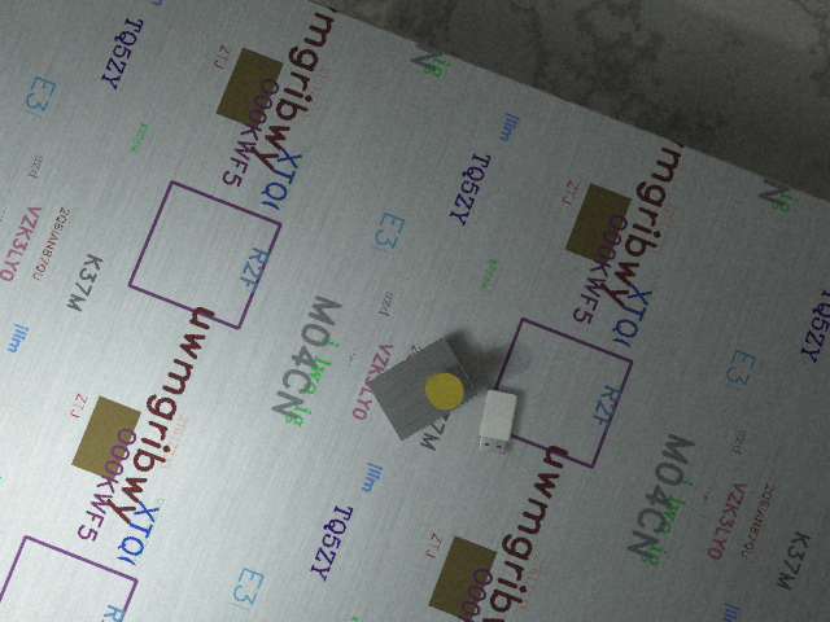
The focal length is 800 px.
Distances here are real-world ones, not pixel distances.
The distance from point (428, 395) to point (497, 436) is 0.083 m.
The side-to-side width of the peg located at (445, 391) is 0.024 m.
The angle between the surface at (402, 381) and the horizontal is 0°.
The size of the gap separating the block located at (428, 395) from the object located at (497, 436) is 0.008 m.
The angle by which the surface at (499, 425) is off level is 0°.
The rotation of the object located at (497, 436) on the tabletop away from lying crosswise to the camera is 79°.
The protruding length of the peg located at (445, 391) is 0.042 m.
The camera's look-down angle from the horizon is 87°.
